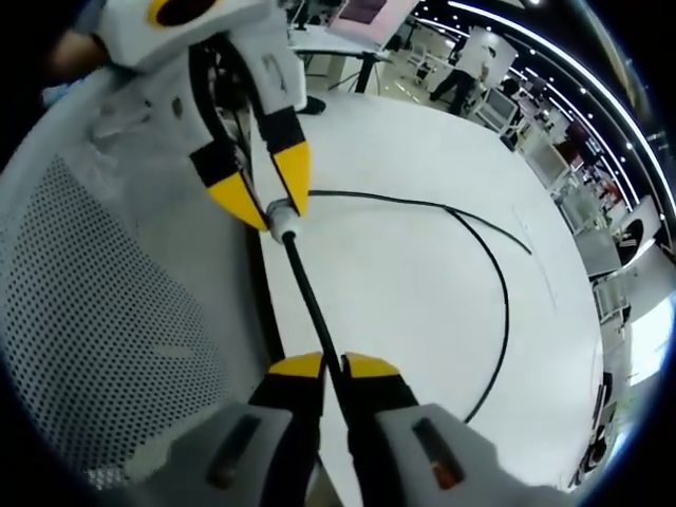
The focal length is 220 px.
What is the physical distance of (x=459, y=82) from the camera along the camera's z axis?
2.291m

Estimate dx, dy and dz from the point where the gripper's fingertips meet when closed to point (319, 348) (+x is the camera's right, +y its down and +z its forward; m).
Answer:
(-0.021, 0.028, 0.079)

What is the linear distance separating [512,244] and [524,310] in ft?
0.465

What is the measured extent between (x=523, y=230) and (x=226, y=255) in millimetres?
599

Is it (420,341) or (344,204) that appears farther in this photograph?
(344,204)

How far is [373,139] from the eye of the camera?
390 millimetres

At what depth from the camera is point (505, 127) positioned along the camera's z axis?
5.868 feet

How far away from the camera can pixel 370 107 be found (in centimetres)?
47.2

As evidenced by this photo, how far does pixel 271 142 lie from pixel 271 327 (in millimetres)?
178

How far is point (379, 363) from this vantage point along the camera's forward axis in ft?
0.307

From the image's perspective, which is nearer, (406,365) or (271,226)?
(271,226)

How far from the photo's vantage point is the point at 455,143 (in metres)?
0.501

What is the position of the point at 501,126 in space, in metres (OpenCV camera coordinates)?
(2.025, -1.608, 1.838)

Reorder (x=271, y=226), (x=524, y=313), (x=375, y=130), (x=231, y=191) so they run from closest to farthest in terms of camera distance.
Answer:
(x=231, y=191) → (x=271, y=226) → (x=524, y=313) → (x=375, y=130)

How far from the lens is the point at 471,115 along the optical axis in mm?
2329

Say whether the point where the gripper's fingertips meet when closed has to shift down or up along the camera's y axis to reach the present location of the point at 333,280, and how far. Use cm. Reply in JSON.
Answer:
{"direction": "up", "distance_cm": 3.6}

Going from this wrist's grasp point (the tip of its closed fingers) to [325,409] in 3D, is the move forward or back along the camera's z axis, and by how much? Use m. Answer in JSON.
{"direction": "forward", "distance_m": 0.051}

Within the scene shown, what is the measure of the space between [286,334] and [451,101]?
4.067m

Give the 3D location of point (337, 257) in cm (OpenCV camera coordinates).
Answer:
(0.0, 0.1, 25.4)

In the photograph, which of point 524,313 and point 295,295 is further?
point 524,313

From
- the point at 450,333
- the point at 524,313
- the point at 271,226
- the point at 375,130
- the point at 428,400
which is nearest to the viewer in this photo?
the point at 271,226

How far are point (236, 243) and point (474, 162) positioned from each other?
59.0cm

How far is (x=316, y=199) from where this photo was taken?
0.943 ft

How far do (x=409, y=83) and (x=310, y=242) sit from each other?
15.625 ft

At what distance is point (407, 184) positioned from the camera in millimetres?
346

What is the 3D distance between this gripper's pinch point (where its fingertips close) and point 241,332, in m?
0.122

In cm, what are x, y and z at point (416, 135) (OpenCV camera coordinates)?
(18.8, -28.6, 45.0)
